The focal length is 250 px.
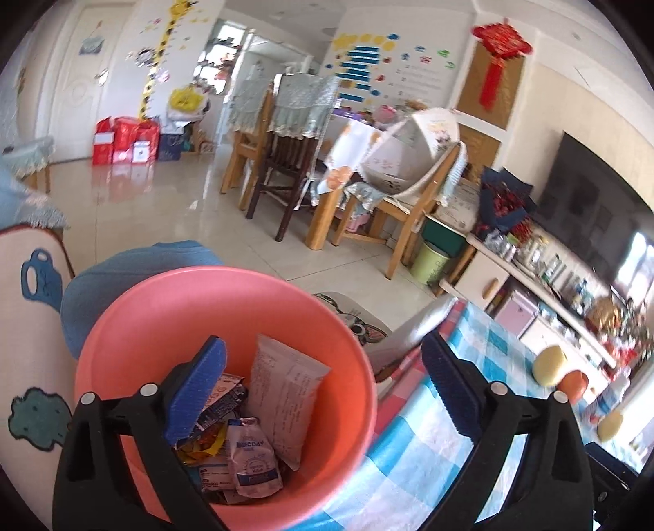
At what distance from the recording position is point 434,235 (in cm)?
150.8

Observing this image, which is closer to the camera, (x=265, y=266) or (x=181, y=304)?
(x=181, y=304)

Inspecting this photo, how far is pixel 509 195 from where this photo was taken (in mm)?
1181

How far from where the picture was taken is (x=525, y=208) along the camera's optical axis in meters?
1.138

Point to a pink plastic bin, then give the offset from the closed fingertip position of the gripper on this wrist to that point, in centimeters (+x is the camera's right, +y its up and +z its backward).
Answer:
(338, 351), offset (1.4, -3.8, -7.8)

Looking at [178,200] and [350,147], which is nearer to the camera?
[350,147]

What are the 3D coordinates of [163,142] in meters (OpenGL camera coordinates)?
(-1.748, 1.362, -2.085)

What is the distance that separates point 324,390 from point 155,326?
0.552 feet

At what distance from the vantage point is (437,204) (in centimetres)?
152.8

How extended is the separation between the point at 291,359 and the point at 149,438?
0.655ft

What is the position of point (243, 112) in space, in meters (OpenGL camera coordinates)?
(-0.529, 1.020, -1.370)

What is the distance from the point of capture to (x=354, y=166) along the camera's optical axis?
4.087 ft

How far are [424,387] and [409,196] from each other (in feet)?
4.060

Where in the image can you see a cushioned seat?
[32,327]

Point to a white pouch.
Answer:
[286,399]

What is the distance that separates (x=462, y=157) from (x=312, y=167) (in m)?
0.828

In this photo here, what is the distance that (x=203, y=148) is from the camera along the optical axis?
2.797 m

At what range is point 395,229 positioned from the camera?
6.273 ft

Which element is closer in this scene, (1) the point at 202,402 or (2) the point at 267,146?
(1) the point at 202,402

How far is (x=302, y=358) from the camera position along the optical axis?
23.2 cm
